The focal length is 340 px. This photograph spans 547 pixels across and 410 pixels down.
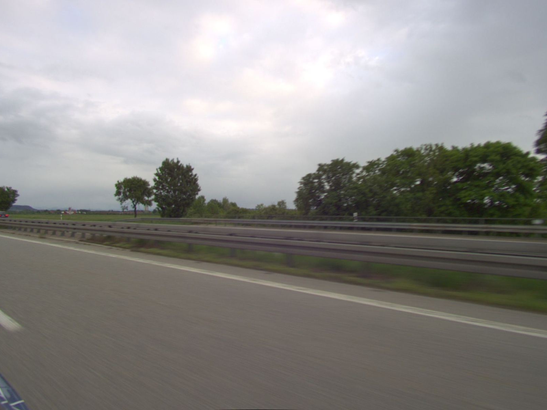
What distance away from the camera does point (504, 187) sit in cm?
3355

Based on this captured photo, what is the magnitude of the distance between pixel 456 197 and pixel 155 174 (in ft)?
124

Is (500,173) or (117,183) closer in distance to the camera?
(500,173)

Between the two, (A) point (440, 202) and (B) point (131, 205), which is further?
(B) point (131, 205)

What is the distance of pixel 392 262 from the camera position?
6476mm

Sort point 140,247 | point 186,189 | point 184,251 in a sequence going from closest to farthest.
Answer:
point 184,251
point 140,247
point 186,189

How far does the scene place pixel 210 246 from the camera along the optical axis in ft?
31.9

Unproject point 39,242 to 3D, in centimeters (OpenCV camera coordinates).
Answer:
(-1104, 170, 1565)

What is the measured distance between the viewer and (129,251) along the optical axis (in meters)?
11.7

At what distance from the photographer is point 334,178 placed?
33.7 meters

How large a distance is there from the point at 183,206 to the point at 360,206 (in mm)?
27175

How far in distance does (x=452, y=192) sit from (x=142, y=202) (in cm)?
4453

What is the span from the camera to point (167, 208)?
1889 inches

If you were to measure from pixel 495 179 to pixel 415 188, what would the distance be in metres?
7.38

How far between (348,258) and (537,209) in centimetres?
4405

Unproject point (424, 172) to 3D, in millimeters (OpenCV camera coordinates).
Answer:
(14841, -3095, 34338)

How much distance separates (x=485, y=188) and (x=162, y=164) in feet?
134

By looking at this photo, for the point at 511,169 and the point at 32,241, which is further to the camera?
the point at 511,169

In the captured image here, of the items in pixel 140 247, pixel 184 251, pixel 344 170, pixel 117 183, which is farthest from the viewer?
pixel 117 183

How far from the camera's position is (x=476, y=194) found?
3431 centimetres

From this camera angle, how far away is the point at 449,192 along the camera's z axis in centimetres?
3719

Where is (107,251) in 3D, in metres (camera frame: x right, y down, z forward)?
(-5.92, 1.63, 11.91)

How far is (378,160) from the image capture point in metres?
37.2
